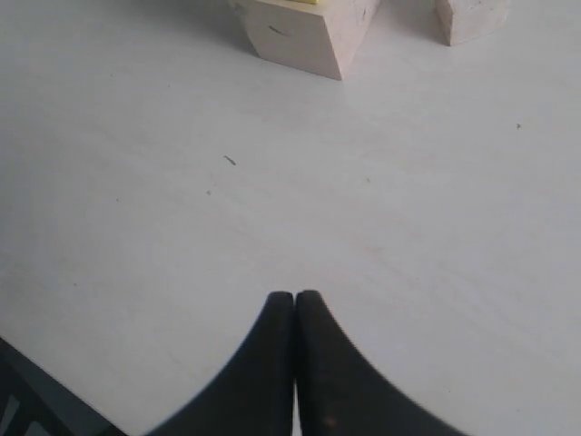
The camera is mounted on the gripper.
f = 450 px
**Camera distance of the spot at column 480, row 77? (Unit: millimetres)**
331 mm

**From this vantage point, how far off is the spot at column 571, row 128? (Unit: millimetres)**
303 mm

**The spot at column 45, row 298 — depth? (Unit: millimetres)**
384 mm

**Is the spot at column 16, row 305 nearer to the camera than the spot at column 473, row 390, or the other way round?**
The spot at column 473, row 390

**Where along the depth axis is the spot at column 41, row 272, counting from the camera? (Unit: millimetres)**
393 mm

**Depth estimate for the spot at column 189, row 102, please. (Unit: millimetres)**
402 mm

